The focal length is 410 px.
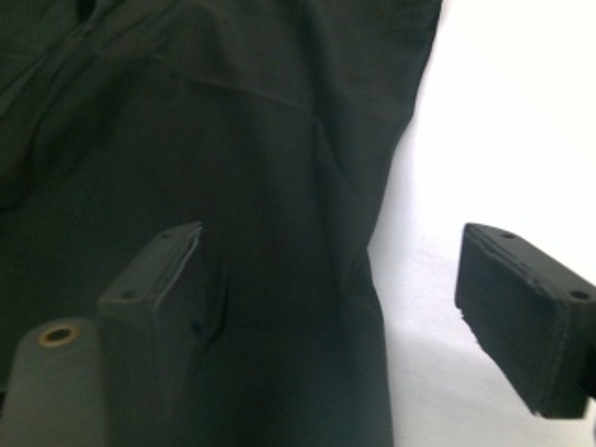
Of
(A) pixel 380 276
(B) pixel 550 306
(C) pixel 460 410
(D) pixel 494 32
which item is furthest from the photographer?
(D) pixel 494 32

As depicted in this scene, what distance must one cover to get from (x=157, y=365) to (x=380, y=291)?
0.092 metres

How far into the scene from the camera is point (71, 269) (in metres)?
0.155

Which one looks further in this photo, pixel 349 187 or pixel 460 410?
pixel 349 187

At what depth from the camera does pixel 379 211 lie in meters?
0.158

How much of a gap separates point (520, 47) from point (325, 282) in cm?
17.6

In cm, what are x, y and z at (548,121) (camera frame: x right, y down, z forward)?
(11.5, -4.7, 18.6)

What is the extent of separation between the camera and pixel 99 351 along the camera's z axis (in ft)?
0.215

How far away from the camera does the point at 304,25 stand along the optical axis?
0.229m

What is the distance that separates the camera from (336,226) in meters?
0.153

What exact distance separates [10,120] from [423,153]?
0.191 m

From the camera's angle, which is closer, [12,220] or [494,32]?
[12,220]

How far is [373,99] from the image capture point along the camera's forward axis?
0.636 ft

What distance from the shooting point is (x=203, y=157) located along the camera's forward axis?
180 millimetres

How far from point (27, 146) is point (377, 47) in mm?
179

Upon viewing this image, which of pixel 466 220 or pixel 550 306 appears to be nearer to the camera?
pixel 550 306

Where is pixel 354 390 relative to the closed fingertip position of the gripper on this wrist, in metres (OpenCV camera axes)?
(0.009, 0.045, 0.013)

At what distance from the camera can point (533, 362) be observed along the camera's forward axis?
0.073 meters

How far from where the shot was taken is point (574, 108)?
19.0 centimetres

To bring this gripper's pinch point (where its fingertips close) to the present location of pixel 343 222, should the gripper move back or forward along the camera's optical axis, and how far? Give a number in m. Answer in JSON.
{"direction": "forward", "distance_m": 0.041}

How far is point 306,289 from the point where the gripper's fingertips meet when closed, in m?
0.035

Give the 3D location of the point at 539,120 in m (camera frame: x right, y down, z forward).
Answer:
(0.112, -0.048, 0.187)

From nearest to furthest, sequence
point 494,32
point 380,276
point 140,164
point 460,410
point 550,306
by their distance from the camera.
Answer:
1. point 550,306
2. point 460,410
3. point 380,276
4. point 140,164
5. point 494,32

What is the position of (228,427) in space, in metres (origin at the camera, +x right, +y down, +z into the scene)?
(-0.021, 0.062, 0.122)

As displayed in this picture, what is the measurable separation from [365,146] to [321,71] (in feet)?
0.177

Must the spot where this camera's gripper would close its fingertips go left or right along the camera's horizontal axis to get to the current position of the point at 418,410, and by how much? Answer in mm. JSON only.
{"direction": "right", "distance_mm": 28}

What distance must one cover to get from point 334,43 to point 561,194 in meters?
0.132
